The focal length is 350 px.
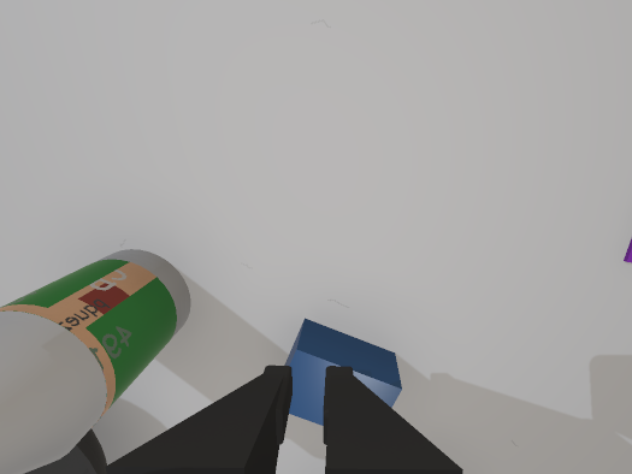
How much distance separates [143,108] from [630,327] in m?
0.253

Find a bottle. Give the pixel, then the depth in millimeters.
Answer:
(58, 363), 109 millimeters

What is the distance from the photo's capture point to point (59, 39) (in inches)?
6.14

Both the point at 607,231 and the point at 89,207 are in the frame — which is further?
the point at 89,207

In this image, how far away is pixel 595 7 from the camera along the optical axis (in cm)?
13.0

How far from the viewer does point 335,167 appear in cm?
15.8

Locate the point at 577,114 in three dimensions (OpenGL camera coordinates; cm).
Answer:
(11.1, 5.1, -14.1)

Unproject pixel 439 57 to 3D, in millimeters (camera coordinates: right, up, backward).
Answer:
(51, 74, -141)

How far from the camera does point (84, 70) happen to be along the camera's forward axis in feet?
0.519

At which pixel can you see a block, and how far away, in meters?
(336,350), 0.163 meters

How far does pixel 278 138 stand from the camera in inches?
6.19

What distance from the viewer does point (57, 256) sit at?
0.185 meters

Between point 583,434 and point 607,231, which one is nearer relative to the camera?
point 607,231

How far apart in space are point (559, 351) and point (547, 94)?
126 mm

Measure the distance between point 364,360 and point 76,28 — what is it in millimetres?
189

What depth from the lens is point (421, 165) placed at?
6.04 inches

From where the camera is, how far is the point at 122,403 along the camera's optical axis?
206 millimetres

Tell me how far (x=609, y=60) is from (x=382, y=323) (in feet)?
0.490
